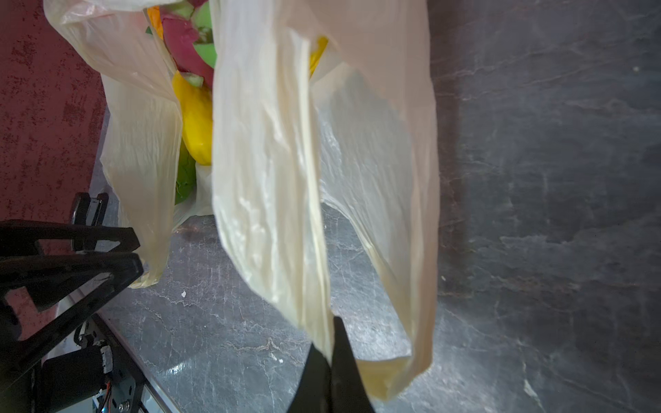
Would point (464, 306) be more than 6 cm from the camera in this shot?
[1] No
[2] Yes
2

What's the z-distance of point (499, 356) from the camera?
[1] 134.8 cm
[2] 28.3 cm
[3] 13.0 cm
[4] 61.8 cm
3

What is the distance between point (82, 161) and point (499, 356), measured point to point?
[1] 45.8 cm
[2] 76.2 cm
2

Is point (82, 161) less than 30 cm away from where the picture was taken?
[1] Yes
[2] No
2

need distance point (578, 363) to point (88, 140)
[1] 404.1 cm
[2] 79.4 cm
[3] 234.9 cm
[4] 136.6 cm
2

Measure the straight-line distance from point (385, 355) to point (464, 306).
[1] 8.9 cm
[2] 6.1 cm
2

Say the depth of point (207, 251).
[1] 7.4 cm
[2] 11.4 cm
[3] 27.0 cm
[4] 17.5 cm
3

